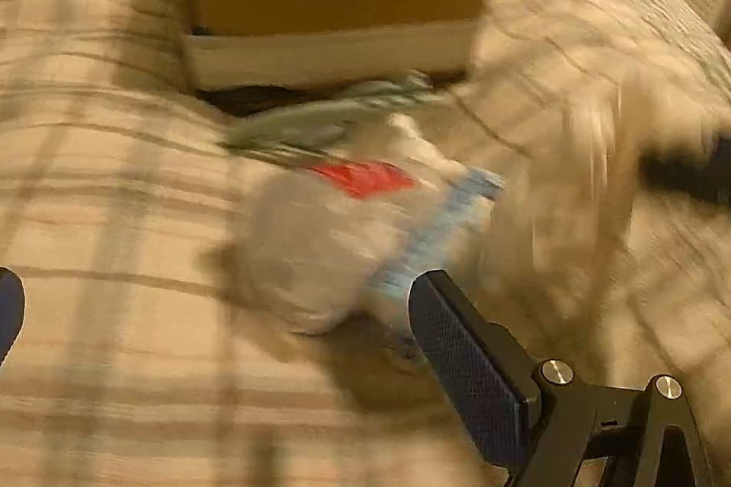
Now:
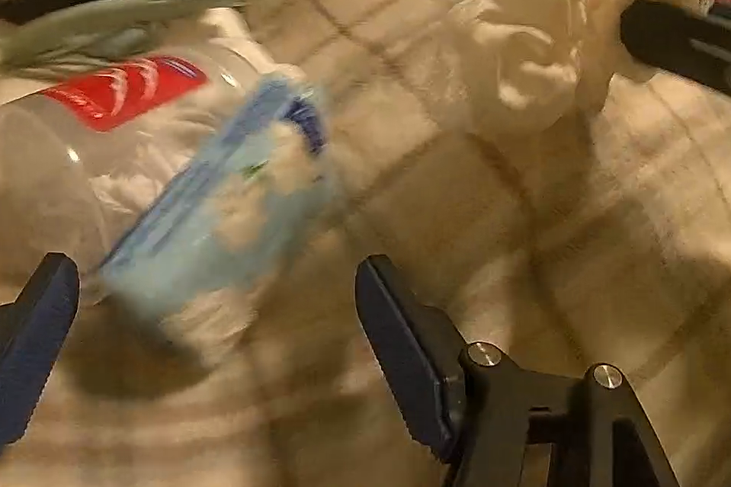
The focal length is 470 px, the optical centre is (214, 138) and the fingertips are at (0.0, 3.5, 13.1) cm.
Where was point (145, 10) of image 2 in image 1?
[355, 113]
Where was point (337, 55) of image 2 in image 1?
[491, 155]
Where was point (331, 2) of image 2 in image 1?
[482, 112]
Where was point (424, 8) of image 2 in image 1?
[556, 120]
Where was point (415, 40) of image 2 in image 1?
[552, 146]
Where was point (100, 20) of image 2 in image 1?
[316, 118]
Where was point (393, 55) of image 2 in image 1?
[538, 157]
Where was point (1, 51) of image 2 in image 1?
[223, 134]
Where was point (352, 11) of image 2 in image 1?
[499, 119]
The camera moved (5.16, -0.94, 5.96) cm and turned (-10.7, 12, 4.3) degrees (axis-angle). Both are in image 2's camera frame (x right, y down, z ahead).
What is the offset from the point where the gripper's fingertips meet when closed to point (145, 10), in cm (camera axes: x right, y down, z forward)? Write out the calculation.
In image 1: (355, 113)
Lens distortion: too large to triangulate
Estimated depth ≈ 19.5 cm
Right of the camera ≈ -2.9 cm
Down from the camera ≈ -5.5 cm
Offset = (right, down, depth) - fingertips = (-2.9, -5.5, 19.5) - (0.0, 3.5, 13.1) = (-2.9, -9.0, 6.4) cm
Between the fingers? no
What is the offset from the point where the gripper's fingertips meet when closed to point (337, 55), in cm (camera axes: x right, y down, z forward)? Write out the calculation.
In image 1: (491, 155)
Lens distortion: too large to triangulate
Estimated depth ≈ 21.0 cm
Right of the camera ≈ 5.7 cm
Down from the camera ≈ -3.8 cm
Offset = (right, down, depth) - fingertips = (5.7, -3.8, 21.0) - (0.0, 3.5, 13.1) = (5.7, -7.3, 7.9) cm
Between the fingers? no
